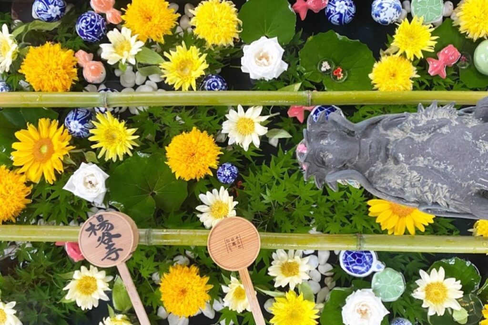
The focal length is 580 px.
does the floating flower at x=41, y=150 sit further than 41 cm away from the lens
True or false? true
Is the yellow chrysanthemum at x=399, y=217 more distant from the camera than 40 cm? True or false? true
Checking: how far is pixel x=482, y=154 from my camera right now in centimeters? 63.2
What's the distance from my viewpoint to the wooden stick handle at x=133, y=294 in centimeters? 81.6
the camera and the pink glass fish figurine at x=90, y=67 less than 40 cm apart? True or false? false
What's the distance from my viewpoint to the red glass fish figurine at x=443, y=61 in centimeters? 89.0
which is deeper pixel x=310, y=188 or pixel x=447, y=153 pixel x=310, y=188
